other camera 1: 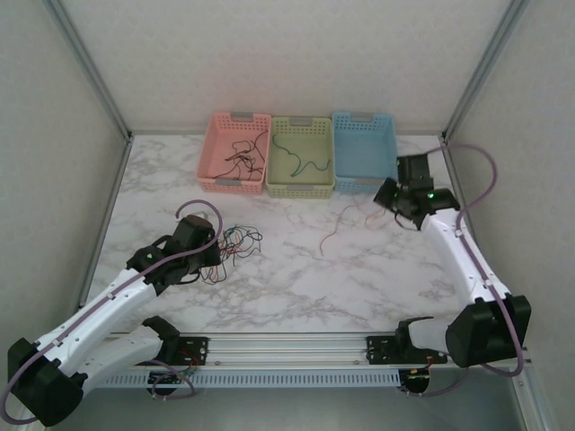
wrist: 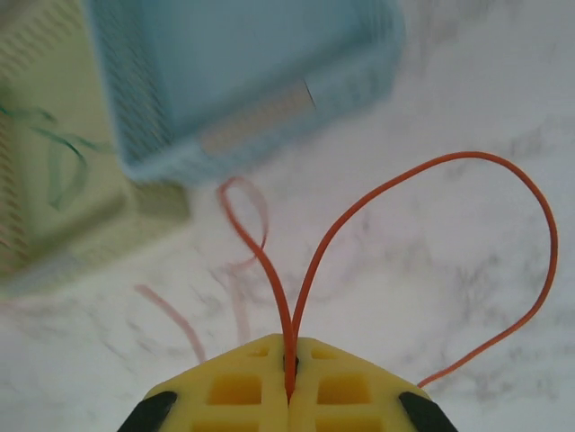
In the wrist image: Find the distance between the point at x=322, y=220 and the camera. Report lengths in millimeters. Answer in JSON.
{"result_mm": 286}

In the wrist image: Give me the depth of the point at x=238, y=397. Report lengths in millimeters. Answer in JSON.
{"result_mm": 72}

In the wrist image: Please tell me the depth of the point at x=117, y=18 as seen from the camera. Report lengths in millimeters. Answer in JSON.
{"result_mm": 323}

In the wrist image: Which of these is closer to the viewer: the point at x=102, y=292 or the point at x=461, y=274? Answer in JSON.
{"result": "point at x=461, y=274"}

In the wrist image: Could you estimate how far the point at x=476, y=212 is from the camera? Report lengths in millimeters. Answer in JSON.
{"result_mm": 249}

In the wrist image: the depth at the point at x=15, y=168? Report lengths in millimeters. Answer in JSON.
{"result_mm": 399}

